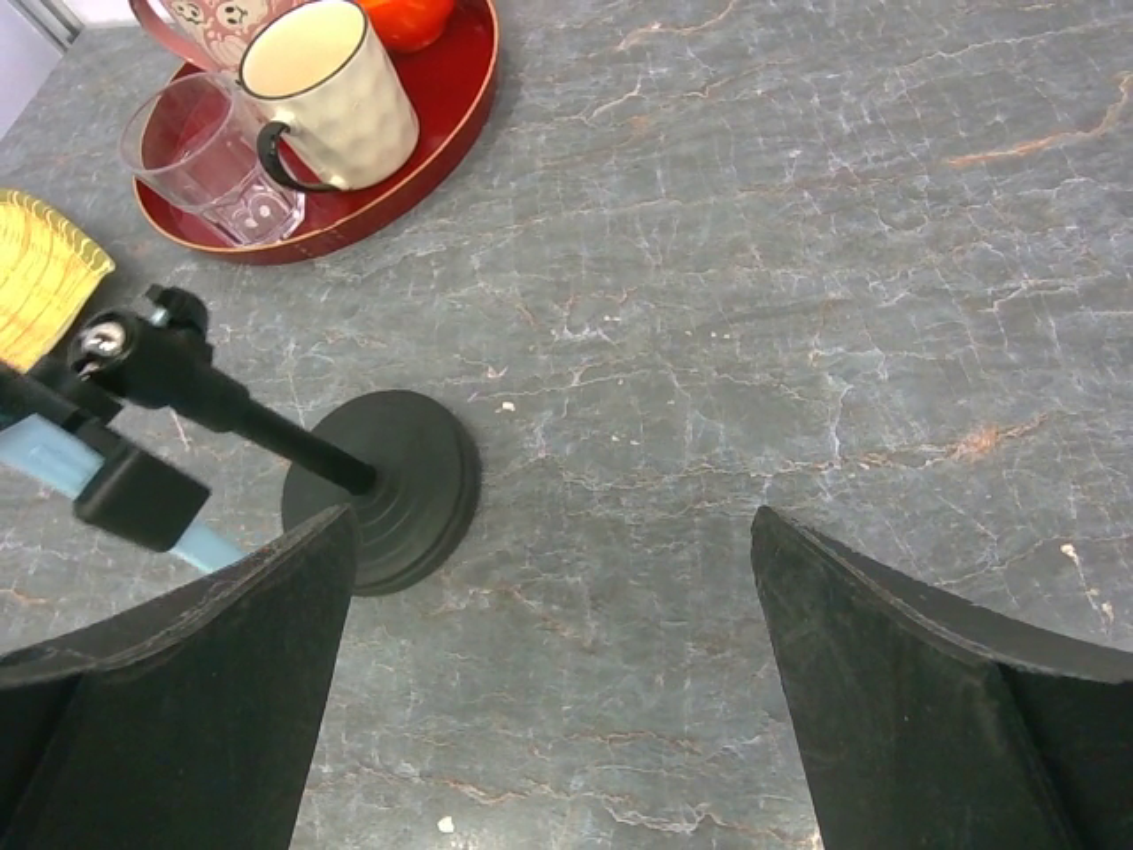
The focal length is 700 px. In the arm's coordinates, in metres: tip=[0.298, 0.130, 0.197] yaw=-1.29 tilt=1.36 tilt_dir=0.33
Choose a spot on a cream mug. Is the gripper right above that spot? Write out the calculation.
Cream mug: pixel (316, 69)
Going straight down, the gripper lands at: (664, 661)
Error right in the image ~ -0.178 m
Error up in the image ~ 0.350 m
Image right, in the arm's axes = (cos(yaw), sin(yaw)) = (cos(-1.29), sin(-1.29)) = (0.277, -0.961)
Image up, in the arm's axes = (-sin(yaw), cos(yaw)) = (0.961, 0.277)
Move = error right * image right + error up * image up = -0.178 * (0.277, -0.961) + 0.350 * (0.961, 0.277) = (0.287, 0.268) m
New position = tip + move = (0.298, 0.130) + (0.287, 0.268) = (0.585, 0.398) m
Length of the move = sqrt(0.287**2 + 0.268**2) = 0.393 m
Lined up (within 0.02 m)? 0.393 >= 0.02, so no
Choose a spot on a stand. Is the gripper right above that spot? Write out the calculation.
Stand: pixel (392, 455)
Going straight down, the gripper lands at: (664, 661)
Error right in the image ~ -0.132 m
Error up in the image ~ 0.108 m
Image right, in the arm's axes = (cos(yaw), sin(yaw)) = (cos(-1.29), sin(-1.29)) = (0.277, -0.961)
Image up, in the arm's axes = (-sin(yaw), cos(yaw)) = (0.961, 0.277)
Move = error right * image right + error up * image up = -0.132 * (0.277, -0.961) + 0.108 * (0.961, 0.277) = (0.067, 0.157) m
New position = tip + move = (0.298, 0.130) + (0.067, 0.157) = (0.365, 0.287) m
Length of the move = sqrt(0.067**2 + 0.157**2) = 0.171 m
Lined up (within 0.02 m)? 0.171 >= 0.02, so no
